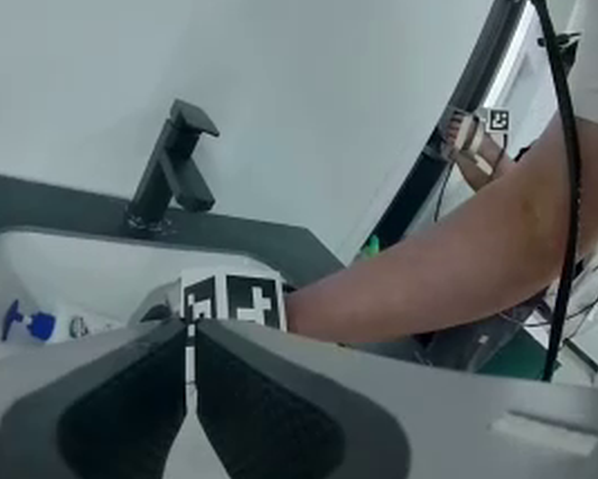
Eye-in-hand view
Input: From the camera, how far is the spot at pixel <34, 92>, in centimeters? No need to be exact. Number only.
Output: 30
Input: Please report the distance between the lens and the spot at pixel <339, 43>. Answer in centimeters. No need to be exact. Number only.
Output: 52
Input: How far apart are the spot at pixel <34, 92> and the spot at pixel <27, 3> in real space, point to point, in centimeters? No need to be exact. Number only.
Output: 11
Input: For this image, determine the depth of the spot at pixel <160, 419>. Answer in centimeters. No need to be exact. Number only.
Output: 9
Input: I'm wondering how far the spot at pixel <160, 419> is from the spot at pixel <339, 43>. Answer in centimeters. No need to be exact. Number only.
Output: 58
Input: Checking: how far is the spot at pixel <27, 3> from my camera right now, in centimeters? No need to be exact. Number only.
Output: 23
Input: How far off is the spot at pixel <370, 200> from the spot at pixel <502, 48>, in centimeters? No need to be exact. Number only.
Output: 94
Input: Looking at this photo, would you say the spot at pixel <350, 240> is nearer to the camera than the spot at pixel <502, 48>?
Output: yes
